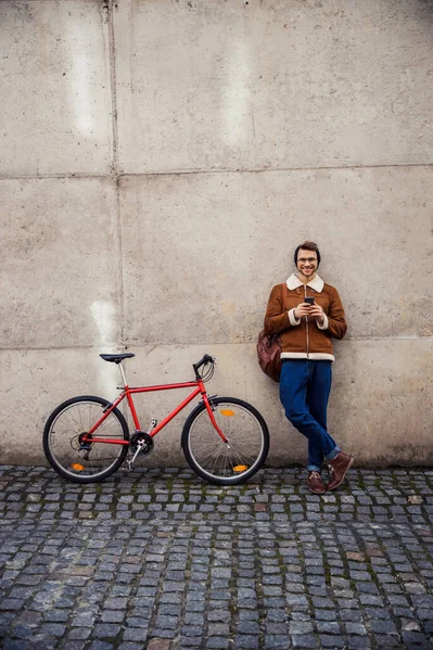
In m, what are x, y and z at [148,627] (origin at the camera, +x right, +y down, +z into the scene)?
(-0.39, 1.72, 3.78)

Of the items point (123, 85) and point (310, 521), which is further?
point (123, 85)

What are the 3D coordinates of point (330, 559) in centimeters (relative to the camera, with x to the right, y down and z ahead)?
(79, 163, 461)

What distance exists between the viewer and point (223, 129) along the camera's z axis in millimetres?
6327

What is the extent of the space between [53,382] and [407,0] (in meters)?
4.94

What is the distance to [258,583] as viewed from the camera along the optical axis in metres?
4.28

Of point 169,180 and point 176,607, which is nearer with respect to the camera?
point 176,607

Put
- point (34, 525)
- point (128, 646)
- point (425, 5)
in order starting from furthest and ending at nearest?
point (425, 5) > point (34, 525) > point (128, 646)

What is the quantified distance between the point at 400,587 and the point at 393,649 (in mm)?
674

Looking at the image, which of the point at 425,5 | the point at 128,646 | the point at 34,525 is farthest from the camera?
the point at 425,5

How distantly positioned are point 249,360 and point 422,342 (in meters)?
1.68

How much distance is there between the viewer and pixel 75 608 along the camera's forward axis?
398cm

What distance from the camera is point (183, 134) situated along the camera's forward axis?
20.8 ft

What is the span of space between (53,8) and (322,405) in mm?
4505

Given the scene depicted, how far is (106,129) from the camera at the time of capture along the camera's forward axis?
6365 millimetres

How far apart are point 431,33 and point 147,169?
2946mm

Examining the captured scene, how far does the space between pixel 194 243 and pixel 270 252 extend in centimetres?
74

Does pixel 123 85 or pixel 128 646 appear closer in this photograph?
pixel 128 646

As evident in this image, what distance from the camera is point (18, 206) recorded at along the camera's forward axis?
6.47 m

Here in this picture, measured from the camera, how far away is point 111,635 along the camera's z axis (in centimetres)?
371

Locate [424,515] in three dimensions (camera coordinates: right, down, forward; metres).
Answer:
(1.68, 1.54, 5.35)

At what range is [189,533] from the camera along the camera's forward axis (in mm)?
5083

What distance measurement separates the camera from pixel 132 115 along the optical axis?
6345mm
